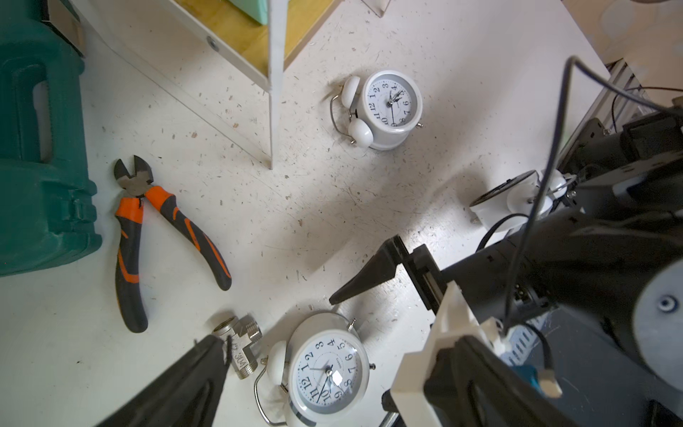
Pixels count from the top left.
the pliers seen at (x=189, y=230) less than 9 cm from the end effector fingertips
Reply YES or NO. NO
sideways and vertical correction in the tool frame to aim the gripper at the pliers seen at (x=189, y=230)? left 14.9 cm, down 3.3 cm
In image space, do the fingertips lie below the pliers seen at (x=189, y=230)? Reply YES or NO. YES
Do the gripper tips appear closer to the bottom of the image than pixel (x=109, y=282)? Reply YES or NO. YES
